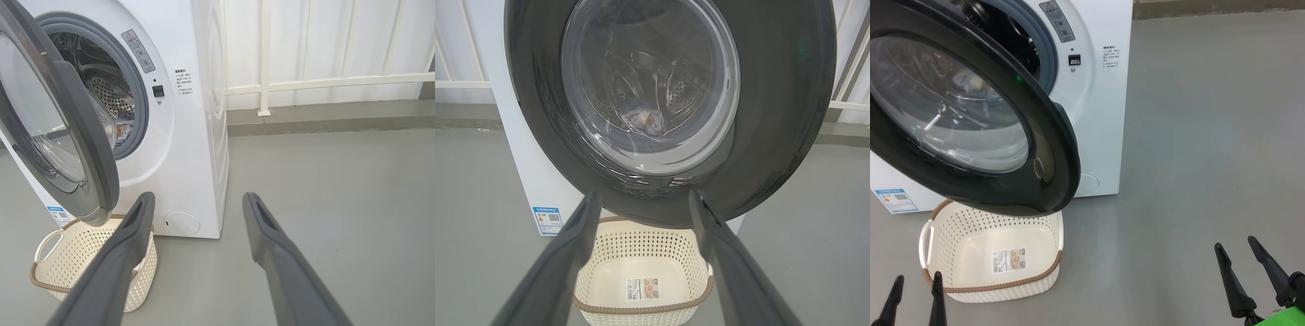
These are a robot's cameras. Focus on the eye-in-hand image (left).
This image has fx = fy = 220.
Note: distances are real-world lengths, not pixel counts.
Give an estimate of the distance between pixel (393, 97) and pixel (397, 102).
1.3 in.
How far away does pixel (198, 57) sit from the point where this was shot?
15.2 in.
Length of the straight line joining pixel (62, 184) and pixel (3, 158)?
54.2 in.
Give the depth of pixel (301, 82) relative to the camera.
45.8 in.
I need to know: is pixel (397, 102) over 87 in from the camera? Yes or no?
No.
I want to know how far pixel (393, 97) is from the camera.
49.1 in.
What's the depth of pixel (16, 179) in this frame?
41.8 in.
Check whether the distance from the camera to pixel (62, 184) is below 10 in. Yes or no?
No.
